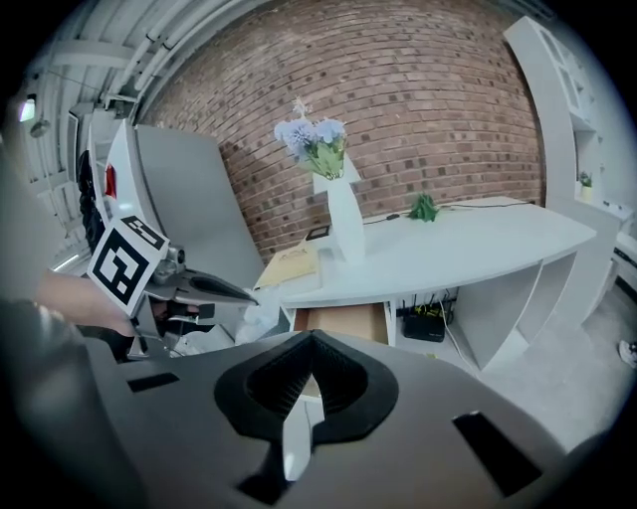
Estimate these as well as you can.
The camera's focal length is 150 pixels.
(1) Distance of pixel x=231, y=170 from the lens, in millimeters? Answer in JSON.
Solution: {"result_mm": 817}
(2) How far does the camera sit from pixel x=403, y=215, in millimeters? Answer in JSON.
Solution: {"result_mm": 648}
(3) Give a pixel on any paper, and its distance along the optical axis in millimeters. Answer in JSON.
Solution: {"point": [261, 318], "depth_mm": 181}
(4) Along the viewing direction, how far away is the open drawer, in millimeters? Answer in JSON.
Solution: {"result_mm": 493}
